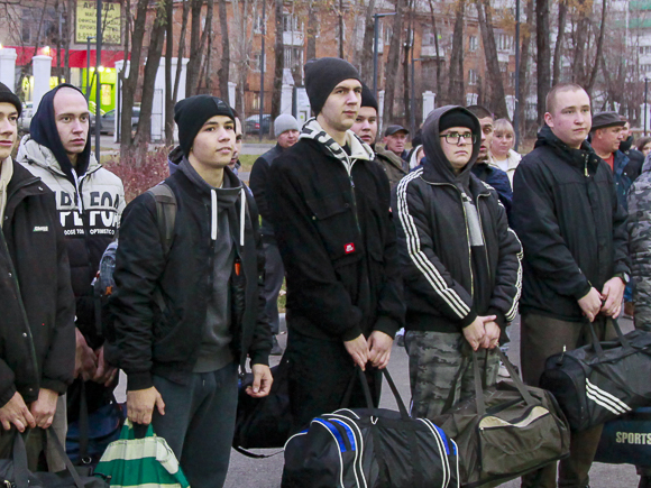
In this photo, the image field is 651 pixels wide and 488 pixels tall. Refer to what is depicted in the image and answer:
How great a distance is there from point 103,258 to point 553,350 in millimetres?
2344

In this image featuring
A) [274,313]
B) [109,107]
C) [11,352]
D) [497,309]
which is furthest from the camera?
[109,107]

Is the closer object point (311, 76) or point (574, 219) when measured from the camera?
point (311, 76)

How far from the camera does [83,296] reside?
4652 millimetres

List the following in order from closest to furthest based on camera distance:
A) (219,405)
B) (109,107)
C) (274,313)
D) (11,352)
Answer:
(11,352), (219,405), (274,313), (109,107)

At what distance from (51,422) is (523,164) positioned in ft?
9.17

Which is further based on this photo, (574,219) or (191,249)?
(574,219)

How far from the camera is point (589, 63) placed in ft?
214

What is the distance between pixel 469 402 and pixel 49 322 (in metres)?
2.05

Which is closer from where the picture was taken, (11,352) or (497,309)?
(11,352)

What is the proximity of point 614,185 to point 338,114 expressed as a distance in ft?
6.23

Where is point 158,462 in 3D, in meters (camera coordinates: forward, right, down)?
(3.95, -0.62, 0.81)

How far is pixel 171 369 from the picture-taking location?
4055mm

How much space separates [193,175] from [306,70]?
781mm

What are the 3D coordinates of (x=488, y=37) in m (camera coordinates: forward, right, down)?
(44.70, 6.66, -8.48)

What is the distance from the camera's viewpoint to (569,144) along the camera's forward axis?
216 inches

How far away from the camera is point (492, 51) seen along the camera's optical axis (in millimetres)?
45001

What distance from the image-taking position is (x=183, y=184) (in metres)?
4.10

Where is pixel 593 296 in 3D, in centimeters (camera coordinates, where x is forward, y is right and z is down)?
(532, 129, 25)

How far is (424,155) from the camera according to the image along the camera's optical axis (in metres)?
5.07

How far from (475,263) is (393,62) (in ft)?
156

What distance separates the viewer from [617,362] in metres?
5.26

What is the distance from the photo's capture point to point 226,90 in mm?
51669
